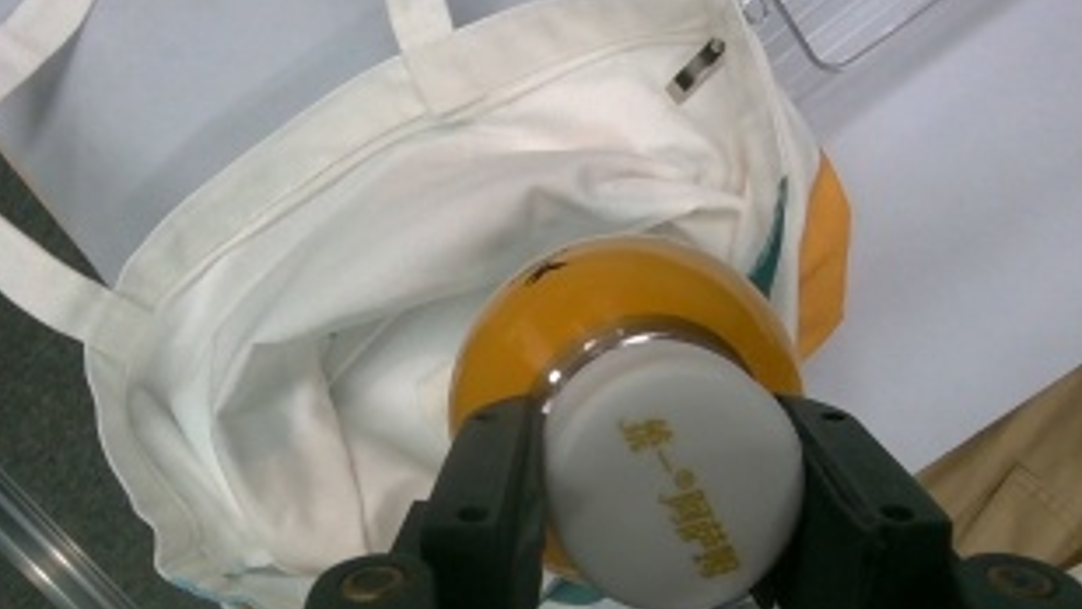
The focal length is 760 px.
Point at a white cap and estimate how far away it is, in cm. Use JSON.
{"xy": [670, 439], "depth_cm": 9.0}
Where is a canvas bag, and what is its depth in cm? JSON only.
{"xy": [526, 99], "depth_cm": 31.7}
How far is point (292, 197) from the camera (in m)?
0.335
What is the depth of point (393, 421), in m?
0.384
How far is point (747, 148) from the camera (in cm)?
27.9
